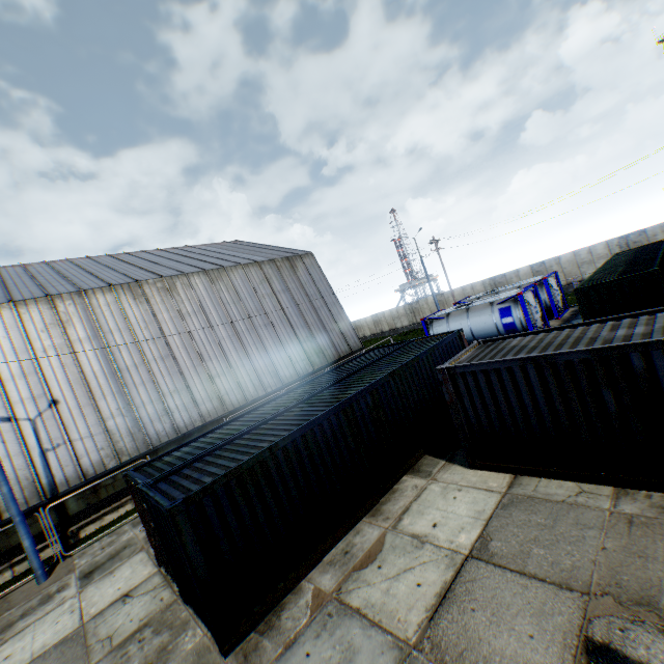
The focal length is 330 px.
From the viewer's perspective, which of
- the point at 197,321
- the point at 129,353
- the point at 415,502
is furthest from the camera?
the point at 197,321

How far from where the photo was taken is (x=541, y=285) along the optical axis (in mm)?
22969

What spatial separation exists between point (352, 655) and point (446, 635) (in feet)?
5.16

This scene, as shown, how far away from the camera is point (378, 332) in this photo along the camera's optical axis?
163 feet

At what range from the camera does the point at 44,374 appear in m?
16.1

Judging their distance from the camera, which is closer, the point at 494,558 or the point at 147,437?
the point at 494,558

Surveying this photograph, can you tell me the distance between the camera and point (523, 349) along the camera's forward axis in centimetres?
851

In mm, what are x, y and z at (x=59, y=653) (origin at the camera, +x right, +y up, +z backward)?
(-6441, -7594, -7852)

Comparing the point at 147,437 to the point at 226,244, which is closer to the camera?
the point at 147,437

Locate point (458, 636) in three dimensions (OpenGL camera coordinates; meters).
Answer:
(1.95, -4.71, -5.14)

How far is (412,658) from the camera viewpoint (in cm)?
506

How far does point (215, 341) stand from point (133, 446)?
7.43 metres

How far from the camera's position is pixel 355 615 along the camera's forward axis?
6.10 metres

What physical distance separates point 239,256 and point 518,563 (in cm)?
2658

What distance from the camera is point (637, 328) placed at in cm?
703

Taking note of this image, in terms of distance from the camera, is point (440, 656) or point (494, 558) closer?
point (440, 656)

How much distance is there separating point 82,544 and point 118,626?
7.95m

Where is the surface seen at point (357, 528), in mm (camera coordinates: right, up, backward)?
(650, -5029, -8492)

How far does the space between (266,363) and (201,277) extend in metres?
7.42

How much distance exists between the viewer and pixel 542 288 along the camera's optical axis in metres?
22.9

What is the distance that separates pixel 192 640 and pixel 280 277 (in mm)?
22689

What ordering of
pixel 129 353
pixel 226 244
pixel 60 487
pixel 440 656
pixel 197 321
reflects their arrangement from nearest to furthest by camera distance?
1. pixel 440 656
2. pixel 60 487
3. pixel 129 353
4. pixel 197 321
5. pixel 226 244

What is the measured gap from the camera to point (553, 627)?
4809mm
